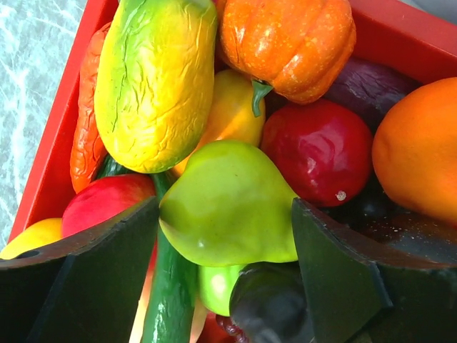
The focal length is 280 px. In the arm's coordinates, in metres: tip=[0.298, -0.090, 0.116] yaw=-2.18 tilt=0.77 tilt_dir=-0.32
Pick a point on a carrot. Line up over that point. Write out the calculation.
Carrot: pixel (86, 143)
Where the gripper would land: (224, 204)
Error right in the picture ≈ -0.118 m
Error up in the picture ≈ 0.030 m
Picture right, in the arm's axes = (cos(yaw), sin(yaw)) = (cos(-2.18), sin(-2.18)) = (-0.572, -0.820)
Picture up, in the arm's axes = (-sin(yaw), cos(yaw)) = (0.820, -0.572)
Move = error right * picture right + error up * picture up = -0.118 * (-0.572, -0.820) + 0.030 * (0.820, -0.572) = (0.092, 0.080) m
Goal = tip + move = (0.298, -0.090) + (0.092, 0.080) = (0.390, -0.010) m
Distance to move = sqrt(0.092^2 + 0.080^2) = 0.122 m
Already lined up (within 0.02 m)? 0.122 >= 0.02, so no
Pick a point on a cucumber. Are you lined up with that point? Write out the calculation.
Cucumber: pixel (168, 301)
Where the gripper would land: (224, 204)
Error right in the picture ≈ -0.035 m
Error up in the picture ≈ -0.061 m
Picture right, in the arm's axes = (cos(yaw), sin(yaw)) = (cos(-2.18), sin(-2.18)) = (-0.572, -0.820)
Picture up, in the arm's axes = (-sin(yaw), cos(yaw)) = (0.820, -0.572)
Move = error right * picture right + error up * picture up = -0.035 * (-0.572, -0.820) + (-0.061) * (0.820, -0.572) = (-0.030, 0.064) m
Goal = tip + move = (0.298, -0.090) + (-0.030, 0.064) = (0.268, -0.026) m
Distance to move = sqrt((-0.030)^2 + 0.064^2) = 0.071 m
Lined up (within 0.02 m)? 0.071 >= 0.02, so no
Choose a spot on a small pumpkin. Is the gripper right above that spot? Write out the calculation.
Small pumpkin: pixel (285, 43)
Where the gripper would land: (224, 204)
Error right in the picture ≈ 0.030 m
Error up in the picture ≈ 0.081 m
Picture right, in the arm's axes = (cos(yaw), sin(yaw)) = (cos(-2.18), sin(-2.18)) = (-0.572, -0.820)
Picture up, in the arm's axes = (-sin(yaw), cos(yaw)) = (0.820, -0.572)
Move = error right * picture right + error up * picture up = 0.030 * (-0.572, -0.820) + 0.081 * (0.820, -0.572) = (0.049, -0.071) m
Goal = tip + move = (0.298, -0.090) + (0.049, -0.071) = (0.347, -0.161) m
Distance to move = sqrt(0.049^2 + (-0.071)^2) = 0.086 m
Lined up (within 0.02 m)? 0.086 >= 0.02, so no
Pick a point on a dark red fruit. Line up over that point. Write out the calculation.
Dark red fruit: pixel (321, 153)
Where the gripper would land: (224, 204)
Error right in the picture ≈ 0.049 m
Error up in the picture ≈ 0.026 m
Picture right, in the arm's axes = (cos(yaw), sin(yaw)) = (cos(-2.18), sin(-2.18)) = (-0.572, -0.820)
Picture up, in the arm's axes = (-sin(yaw), cos(yaw)) = (0.820, -0.572)
Move = error right * picture right + error up * picture up = 0.049 * (-0.572, -0.820) + 0.026 * (0.820, -0.572) = (-0.007, -0.055) m
Goal = tip + move = (0.298, -0.090) + (-0.007, -0.055) = (0.291, -0.145) m
Distance to move = sqrt((-0.007)^2 + (-0.055)^2) = 0.055 m
Already lined up (within 0.02 m)? 0.055 >= 0.02, so no
